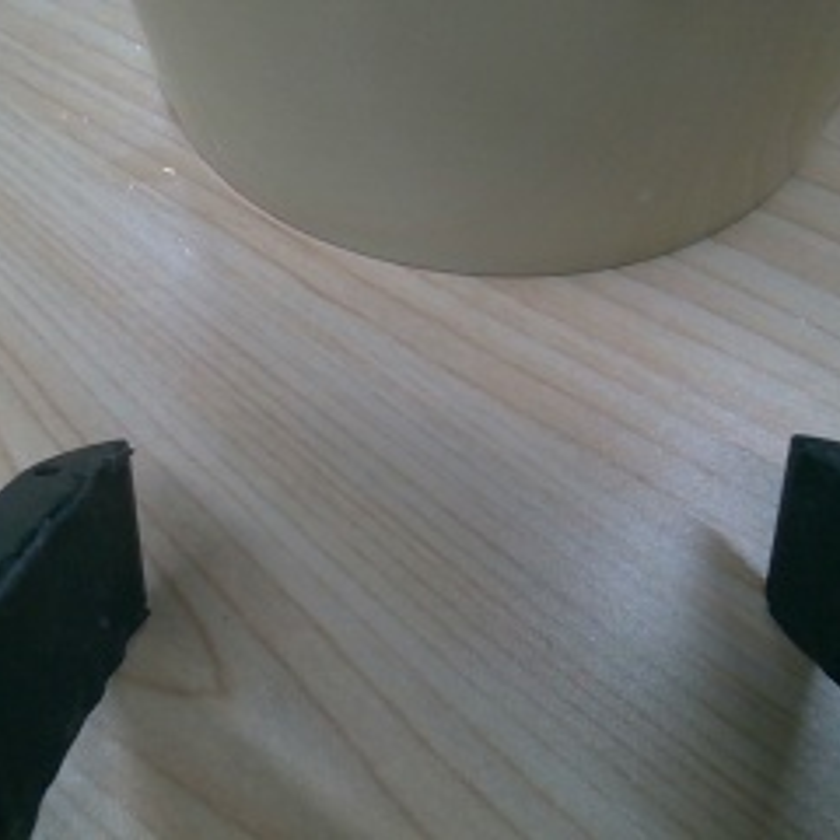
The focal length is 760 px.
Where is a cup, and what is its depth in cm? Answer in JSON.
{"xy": [474, 134], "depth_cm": 10.0}
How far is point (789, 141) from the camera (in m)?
0.12
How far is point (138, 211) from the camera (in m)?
0.13
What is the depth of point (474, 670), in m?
0.10
